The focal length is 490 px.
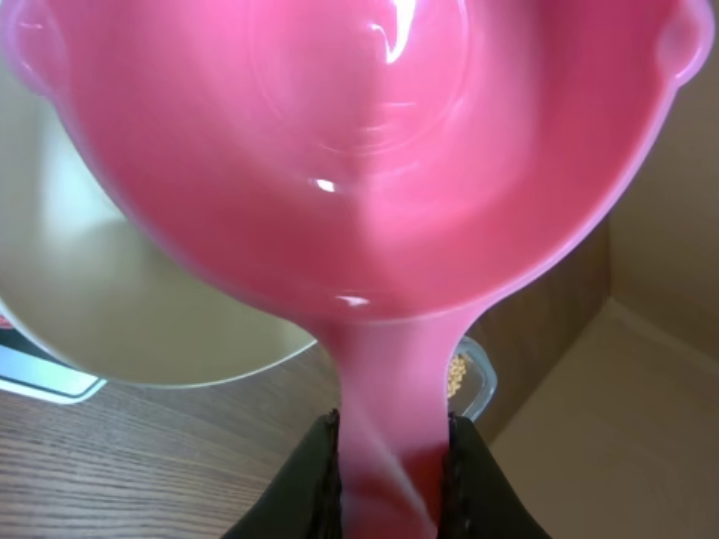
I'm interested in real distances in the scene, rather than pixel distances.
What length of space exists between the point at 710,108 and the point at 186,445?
1.699 ft

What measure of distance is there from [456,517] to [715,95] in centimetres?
48.2

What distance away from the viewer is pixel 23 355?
23.3 centimetres

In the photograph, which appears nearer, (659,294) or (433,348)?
(433,348)

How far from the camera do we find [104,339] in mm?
171

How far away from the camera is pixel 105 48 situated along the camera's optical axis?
0.076 m

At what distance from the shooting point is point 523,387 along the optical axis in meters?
0.811

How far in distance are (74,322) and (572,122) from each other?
6.22 inches

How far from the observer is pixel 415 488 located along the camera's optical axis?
0.242ft

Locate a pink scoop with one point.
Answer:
[361, 165]

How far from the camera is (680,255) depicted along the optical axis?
2.034 ft

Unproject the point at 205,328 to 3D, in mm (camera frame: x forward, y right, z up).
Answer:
(210, -65, -25)

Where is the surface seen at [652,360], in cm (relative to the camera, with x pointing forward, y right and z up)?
(81.6, 51.4, -15.9)

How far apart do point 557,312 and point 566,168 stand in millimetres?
720

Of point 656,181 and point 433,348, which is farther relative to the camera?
point 656,181

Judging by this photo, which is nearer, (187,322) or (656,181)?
(187,322)

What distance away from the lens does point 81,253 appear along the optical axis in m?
0.192

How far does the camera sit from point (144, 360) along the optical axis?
18.0 centimetres
